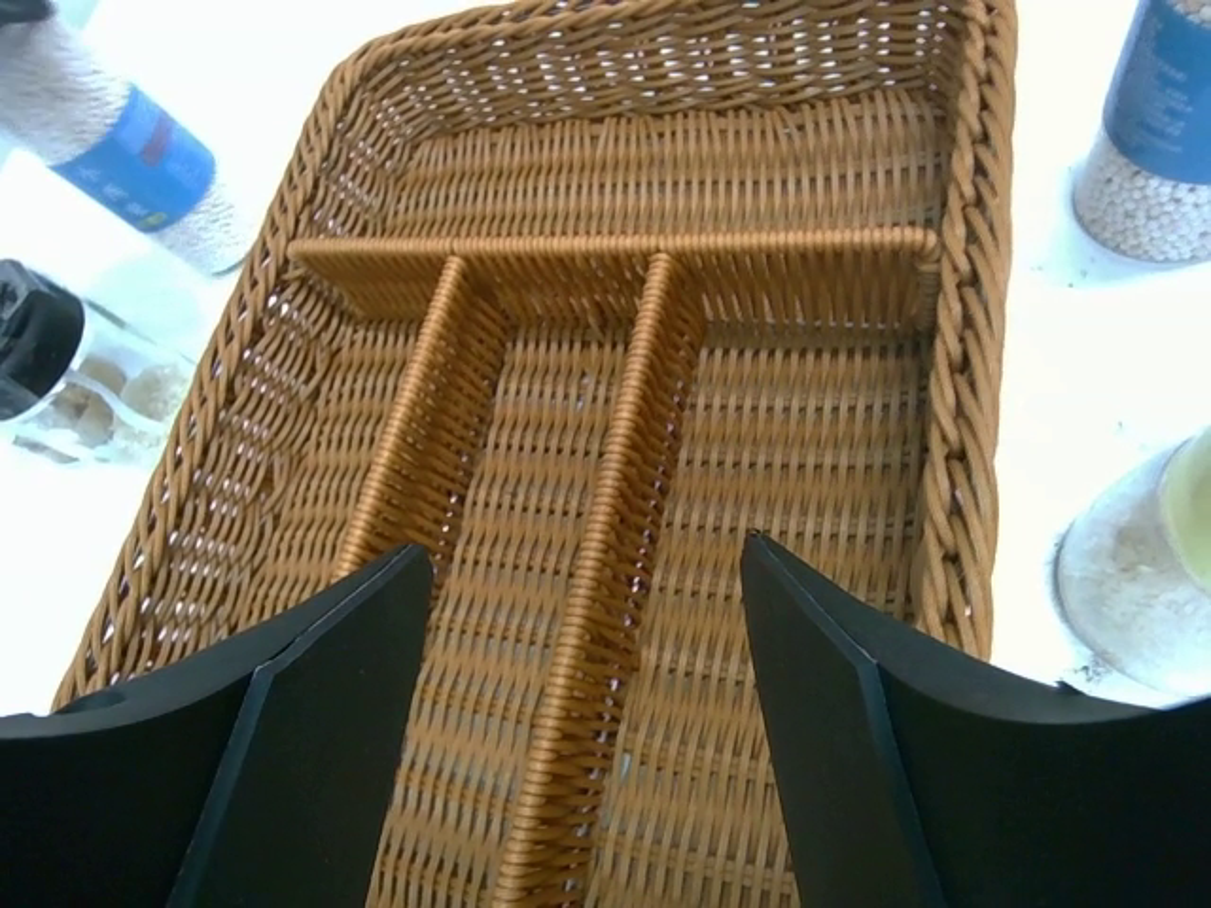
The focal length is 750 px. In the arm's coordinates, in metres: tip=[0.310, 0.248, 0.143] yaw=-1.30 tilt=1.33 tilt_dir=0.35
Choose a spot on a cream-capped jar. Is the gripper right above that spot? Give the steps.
Cream-capped jar: pixel (1145, 558)
Going straight down, the gripper lands at: (713, 658)
Offset right in the picture ≈ 0.113 m
Offset up in the picture ≈ 0.004 m
Picture right, in the arm's axes = (cos(yaw), sin(yaw)) = (cos(-1.30), sin(-1.30)) = (0.267, -0.964)
Picture up, in the arm's axes = (-sin(yaw), cos(yaw)) = (0.964, 0.267)
Move = offset right * picture right + offset up * picture up = 0.113 * (0.267, -0.964) + 0.004 * (0.964, 0.267) = (0.034, -0.108) m
New position = tip + move = (0.310, 0.248) + (0.034, -0.108) = (0.344, 0.140) m
Distance to move = sqrt(0.034^2 + (-0.108)^2) = 0.113 m
Lined up (within 0.02 m)? 0.113 >= 0.02, so no
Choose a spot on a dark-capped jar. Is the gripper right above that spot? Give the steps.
Dark-capped jar: pixel (38, 341)
Going straight down, the gripper lands at: (713, 658)
Offset right in the picture ≈ -0.236 m
Offset up in the picture ≈ 0.123 m
Picture right, in the arm's axes = (cos(yaw), sin(yaw)) = (cos(-1.30), sin(-1.30)) = (0.267, -0.964)
Picture up, in the arm's axes = (-sin(yaw), cos(yaw)) = (0.964, 0.267)
Move = offset right * picture right + offset up * picture up = -0.236 * (0.267, -0.964) + 0.123 * (0.964, 0.267) = (0.056, 0.260) m
New position = tip + move = (0.310, 0.248) + (0.056, 0.260) = (0.366, 0.508) m
Distance to move = sqrt(0.056^2 + 0.260^2) = 0.266 m
Lined up (within 0.02 m)? 0.266 >= 0.02, so no
